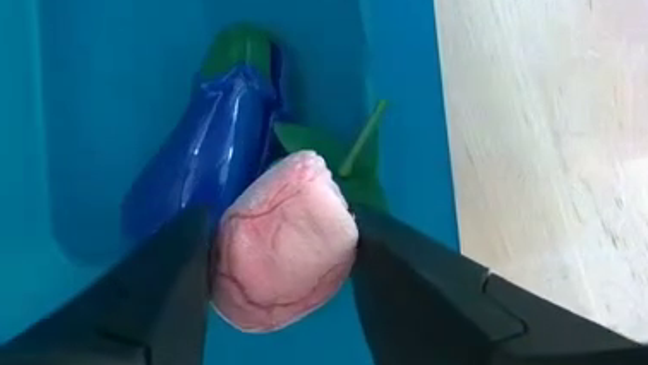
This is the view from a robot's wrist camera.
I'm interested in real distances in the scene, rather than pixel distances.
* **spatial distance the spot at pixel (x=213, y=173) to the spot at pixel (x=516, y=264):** 3.6in.
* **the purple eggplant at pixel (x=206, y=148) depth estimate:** 5.5in.
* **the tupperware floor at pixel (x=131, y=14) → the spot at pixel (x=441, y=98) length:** 3.9in.
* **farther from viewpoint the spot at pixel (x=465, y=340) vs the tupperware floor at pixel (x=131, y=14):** The tupperware floor at pixel (x=131, y=14).
